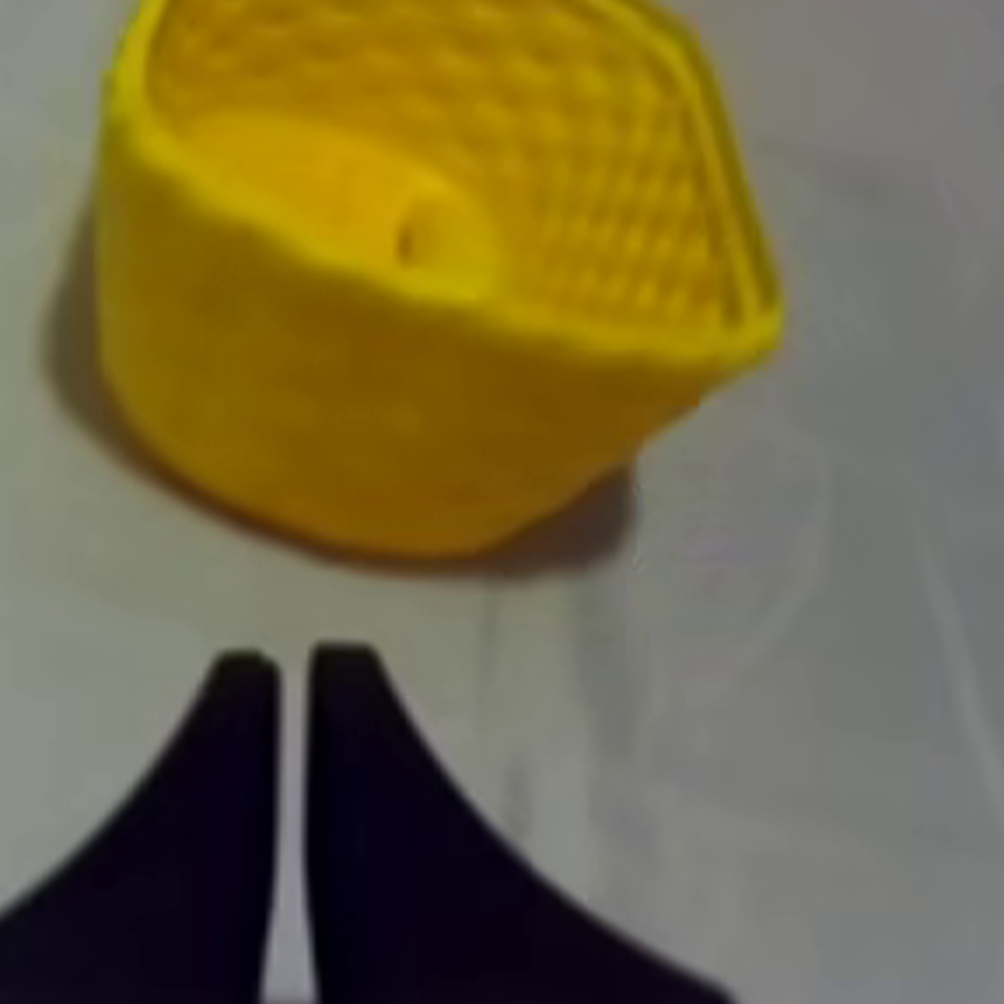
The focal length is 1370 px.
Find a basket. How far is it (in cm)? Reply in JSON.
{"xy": [414, 421], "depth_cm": 31.3}
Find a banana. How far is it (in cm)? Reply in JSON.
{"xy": [341, 190], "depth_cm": 46.7}
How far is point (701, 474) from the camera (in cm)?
44.5
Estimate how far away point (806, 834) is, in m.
0.359
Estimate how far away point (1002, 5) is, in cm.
56.2
